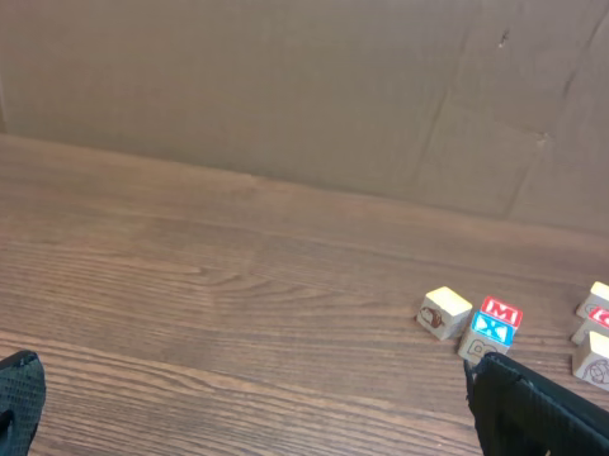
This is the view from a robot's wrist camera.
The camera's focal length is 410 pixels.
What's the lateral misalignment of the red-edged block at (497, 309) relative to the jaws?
21.3 centimetres to the right
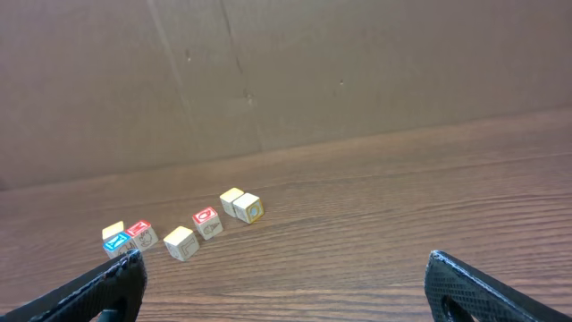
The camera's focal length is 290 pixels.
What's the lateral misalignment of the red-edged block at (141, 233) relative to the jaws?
20.7 centimetres to the left
